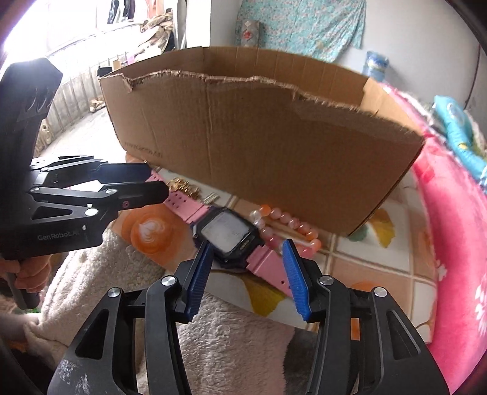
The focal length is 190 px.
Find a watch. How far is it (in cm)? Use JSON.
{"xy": [239, 246], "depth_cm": 14.9}
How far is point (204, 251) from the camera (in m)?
0.104
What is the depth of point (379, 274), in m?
0.152
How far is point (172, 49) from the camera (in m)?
1.355
